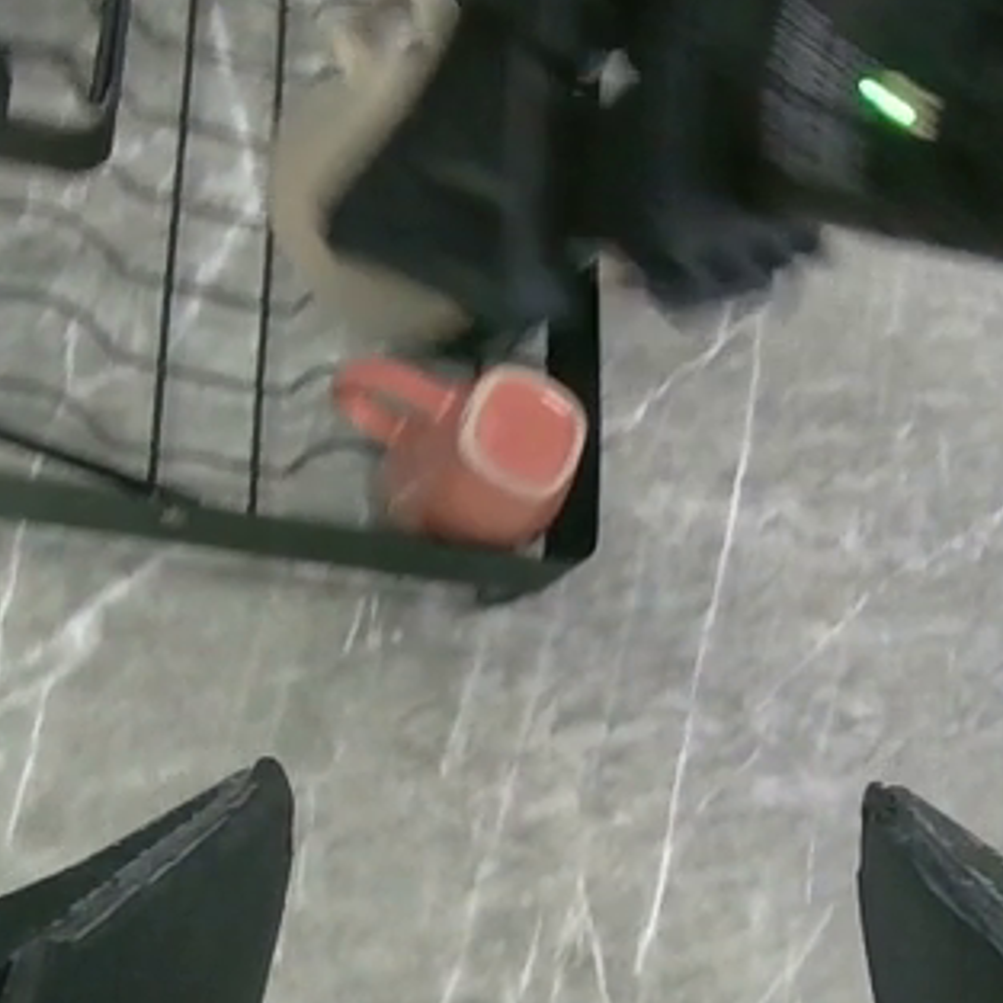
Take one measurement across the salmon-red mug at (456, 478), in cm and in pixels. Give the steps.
Physical span: about 5.8 cm
Endpoints: (452, 540), (463, 384)
Span in pixels = sqrt((463 - 452)^2 + (540 - 384)^2) = 156 px
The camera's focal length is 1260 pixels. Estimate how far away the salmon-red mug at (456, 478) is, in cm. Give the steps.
Distance = focal length * physical span / span in pixels = 1260 * 5.8 / 156 = 46.8 cm
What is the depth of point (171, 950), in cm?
11.1
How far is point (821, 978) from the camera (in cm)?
57.8
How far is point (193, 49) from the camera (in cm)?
51.1
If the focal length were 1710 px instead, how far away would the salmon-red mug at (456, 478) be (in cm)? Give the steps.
Distance = focal length * physical span / span in pixels = 1710 * 5.8 / 156 = 63.6 cm
